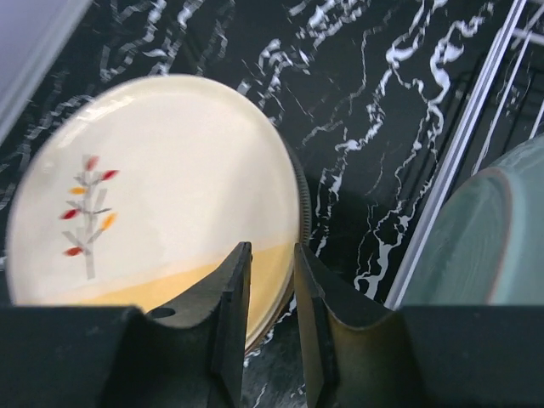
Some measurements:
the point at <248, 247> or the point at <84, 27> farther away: the point at <84, 27>
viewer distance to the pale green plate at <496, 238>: 5 inches
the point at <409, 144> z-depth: 12 inches
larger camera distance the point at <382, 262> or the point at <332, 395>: the point at <382, 262>
